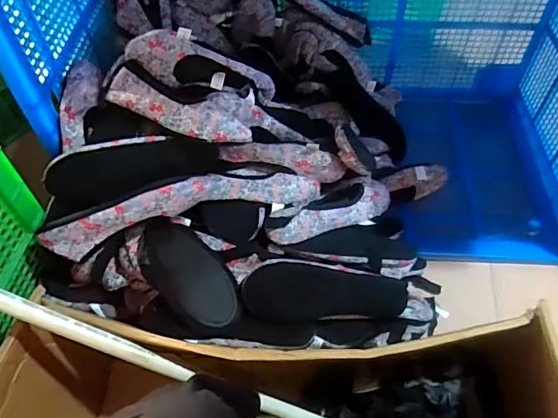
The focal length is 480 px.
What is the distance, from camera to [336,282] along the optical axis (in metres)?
0.748

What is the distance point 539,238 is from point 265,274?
27.57 inches

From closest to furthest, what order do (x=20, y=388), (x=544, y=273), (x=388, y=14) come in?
(x=20, y=388) → (x=544, y=273) → (x=388, y=14)

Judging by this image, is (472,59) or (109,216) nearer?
(109,216)

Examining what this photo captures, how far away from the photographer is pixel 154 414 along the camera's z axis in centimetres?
42.1

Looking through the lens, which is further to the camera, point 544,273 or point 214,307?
point 544,273

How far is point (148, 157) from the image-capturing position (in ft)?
2.631

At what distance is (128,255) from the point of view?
771mm

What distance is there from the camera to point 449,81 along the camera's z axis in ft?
4.264

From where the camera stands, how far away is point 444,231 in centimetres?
106.7

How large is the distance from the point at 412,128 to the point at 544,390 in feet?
2.601

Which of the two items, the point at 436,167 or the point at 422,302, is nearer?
the point at 422,302

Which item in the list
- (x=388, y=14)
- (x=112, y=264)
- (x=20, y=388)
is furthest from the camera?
(x=388, y=14)

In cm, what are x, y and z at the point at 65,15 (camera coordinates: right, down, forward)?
(-36.3, -33.0, 82.6)

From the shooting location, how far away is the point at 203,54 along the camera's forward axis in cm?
81.6

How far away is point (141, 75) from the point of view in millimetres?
803

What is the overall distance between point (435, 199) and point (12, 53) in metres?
0.883

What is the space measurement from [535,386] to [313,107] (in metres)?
0.782

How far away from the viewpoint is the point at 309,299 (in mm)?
744

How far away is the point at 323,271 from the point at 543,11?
89.7 cm

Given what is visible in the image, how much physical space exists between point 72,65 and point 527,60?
1071 mm

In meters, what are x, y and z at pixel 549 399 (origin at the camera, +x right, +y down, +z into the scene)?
(0.354, 0.249, 0.613)

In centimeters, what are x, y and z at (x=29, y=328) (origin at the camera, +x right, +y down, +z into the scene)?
(-34.7, 16.7, 67.8)
